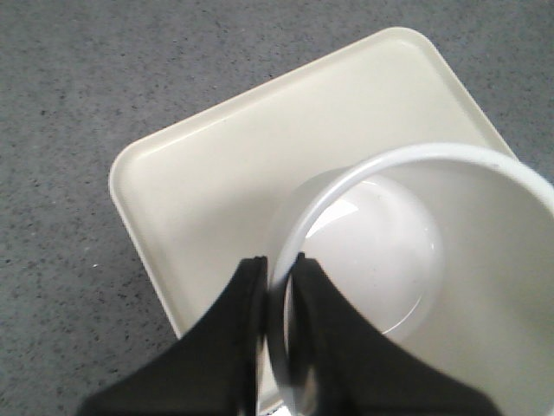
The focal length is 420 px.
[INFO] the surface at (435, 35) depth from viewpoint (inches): 16.2
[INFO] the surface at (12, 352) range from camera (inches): 11.5
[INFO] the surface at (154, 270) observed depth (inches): 12.1
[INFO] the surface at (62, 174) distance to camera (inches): 13.2
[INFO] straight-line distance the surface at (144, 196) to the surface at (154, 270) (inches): 2.4
